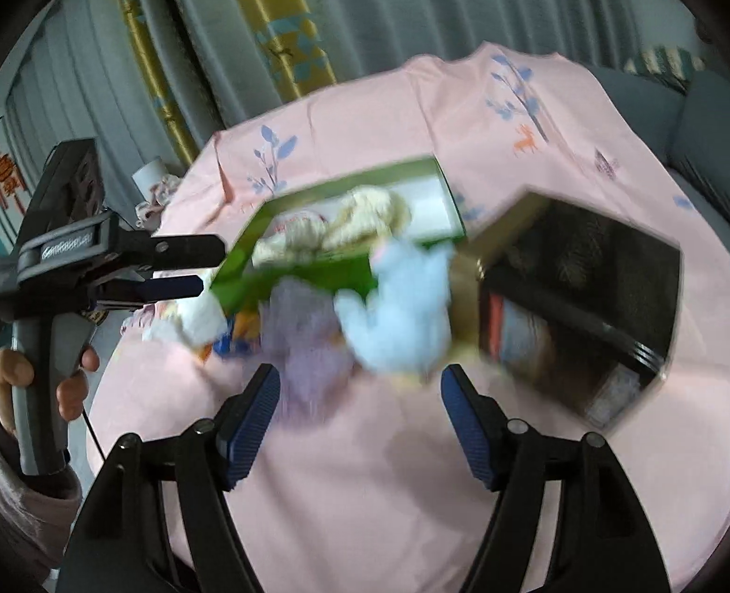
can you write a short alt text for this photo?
a gripper reaches over a cloth-covered table with soft toys and boxes, while another handheld gripper comes in from the left.
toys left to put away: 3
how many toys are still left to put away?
there are 3 toys left to put away.
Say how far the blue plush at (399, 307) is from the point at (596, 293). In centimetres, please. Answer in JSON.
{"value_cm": 12}
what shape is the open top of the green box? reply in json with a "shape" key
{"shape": "rectangle"}
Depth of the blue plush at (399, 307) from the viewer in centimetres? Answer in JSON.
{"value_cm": 18}
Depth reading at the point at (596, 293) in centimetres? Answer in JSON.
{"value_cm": 11}
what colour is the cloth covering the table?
the cloth is pale pink.
